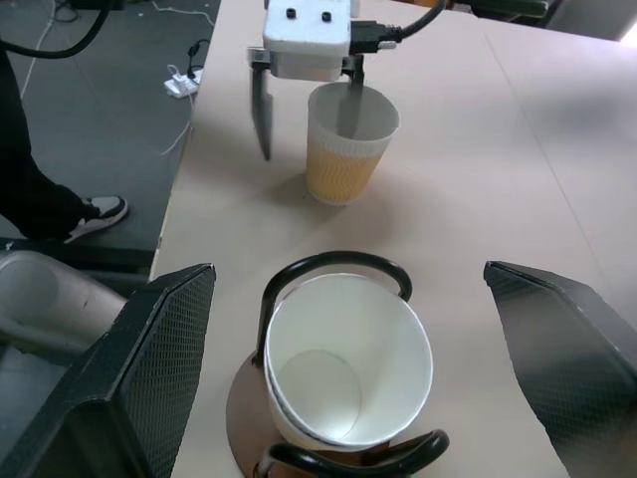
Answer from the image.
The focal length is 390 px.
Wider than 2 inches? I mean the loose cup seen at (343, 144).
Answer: yes
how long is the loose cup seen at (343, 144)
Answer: 3.7 inches end to end.
